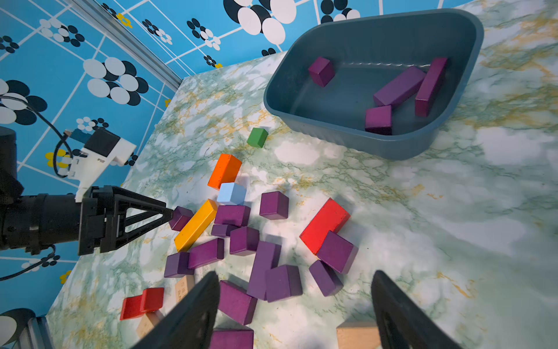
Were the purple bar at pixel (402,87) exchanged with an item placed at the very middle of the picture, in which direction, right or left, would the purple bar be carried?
Left
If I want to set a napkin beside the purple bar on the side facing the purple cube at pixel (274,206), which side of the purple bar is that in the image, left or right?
Left
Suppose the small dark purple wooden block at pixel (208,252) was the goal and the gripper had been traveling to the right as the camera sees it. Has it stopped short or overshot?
Overshot
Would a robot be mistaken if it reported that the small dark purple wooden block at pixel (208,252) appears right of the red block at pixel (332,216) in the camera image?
Yes
